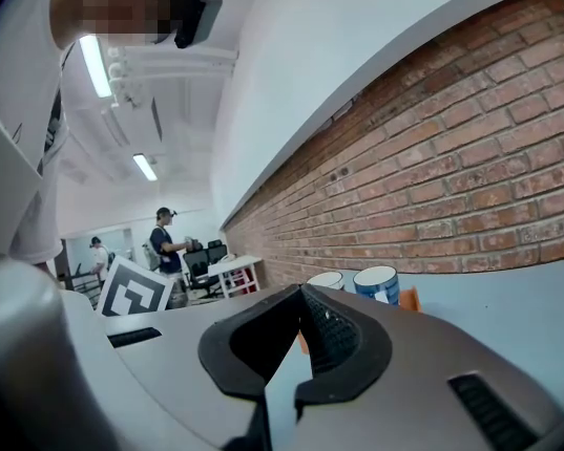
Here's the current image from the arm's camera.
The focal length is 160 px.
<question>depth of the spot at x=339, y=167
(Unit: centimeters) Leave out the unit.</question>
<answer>62.0</answer>
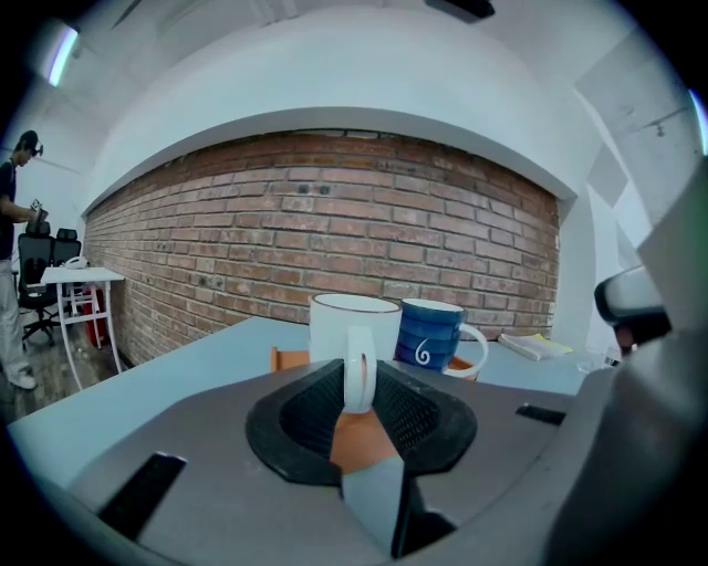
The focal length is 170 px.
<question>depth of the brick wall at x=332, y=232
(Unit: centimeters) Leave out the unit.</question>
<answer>49.6</answer>
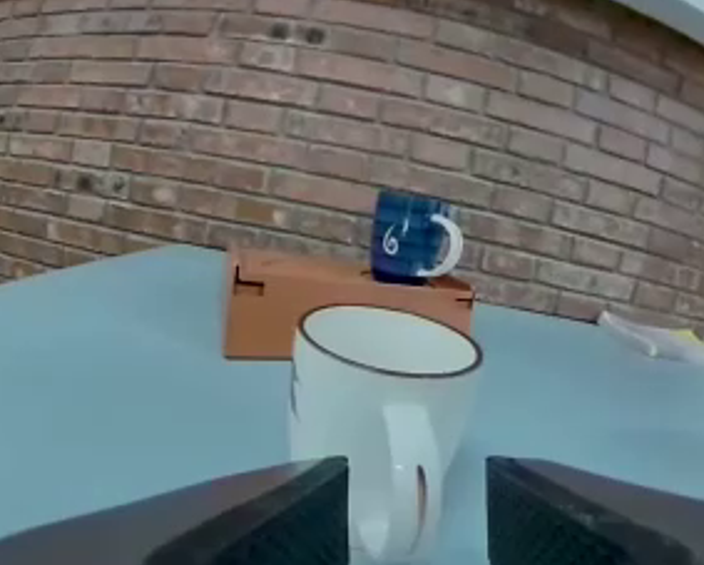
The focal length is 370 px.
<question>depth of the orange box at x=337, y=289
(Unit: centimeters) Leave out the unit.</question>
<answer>32.2</answer>
